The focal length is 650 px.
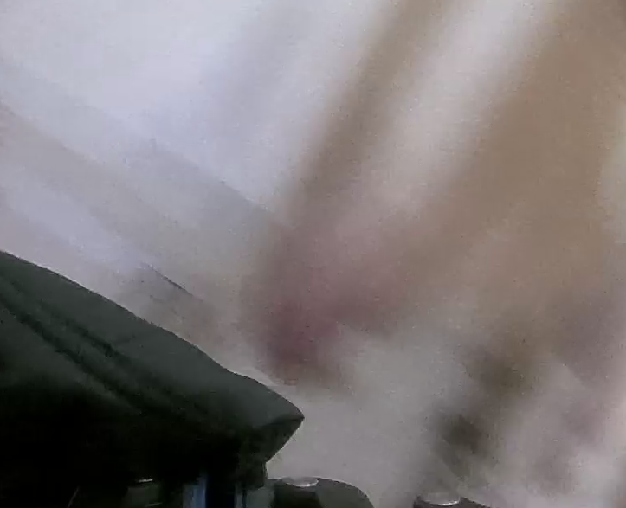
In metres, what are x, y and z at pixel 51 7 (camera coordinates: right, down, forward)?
(-0.171, -0.170, 0.391)

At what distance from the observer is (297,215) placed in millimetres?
409

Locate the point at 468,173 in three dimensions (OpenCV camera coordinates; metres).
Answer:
(0.111, -0.057, 0.449)

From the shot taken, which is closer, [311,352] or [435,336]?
[311,352]

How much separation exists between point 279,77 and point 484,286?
0.21 meters

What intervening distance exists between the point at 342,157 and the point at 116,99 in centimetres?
15.7

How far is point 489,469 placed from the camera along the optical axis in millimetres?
483

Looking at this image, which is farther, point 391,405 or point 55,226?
point 391,405

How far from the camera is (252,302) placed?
397 millimetres

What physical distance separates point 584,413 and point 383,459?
0.562 feet

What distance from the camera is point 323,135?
42.0 centimetres

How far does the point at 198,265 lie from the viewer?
448 mm

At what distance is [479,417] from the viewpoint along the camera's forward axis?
0.51m

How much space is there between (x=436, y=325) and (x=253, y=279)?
14.9 cm

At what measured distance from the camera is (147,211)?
435 millimetres

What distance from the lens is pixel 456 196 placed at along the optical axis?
44.9 cm

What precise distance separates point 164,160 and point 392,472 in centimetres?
29.6

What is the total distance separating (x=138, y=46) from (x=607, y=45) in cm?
38.7

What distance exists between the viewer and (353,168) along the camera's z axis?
0.40 m

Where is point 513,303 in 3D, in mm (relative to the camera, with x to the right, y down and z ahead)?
(158, 36, 490)
